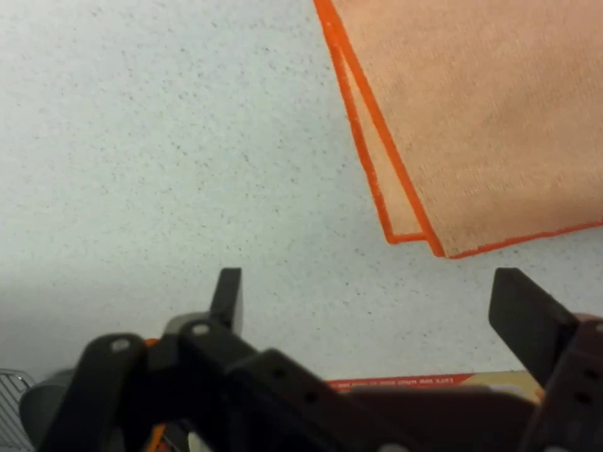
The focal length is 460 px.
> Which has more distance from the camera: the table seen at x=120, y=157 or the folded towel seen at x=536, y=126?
The table is deeper.
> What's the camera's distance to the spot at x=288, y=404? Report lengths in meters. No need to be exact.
Roughly 0.08 m.
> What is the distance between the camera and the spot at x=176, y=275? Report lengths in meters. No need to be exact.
0.38 m from the camera.
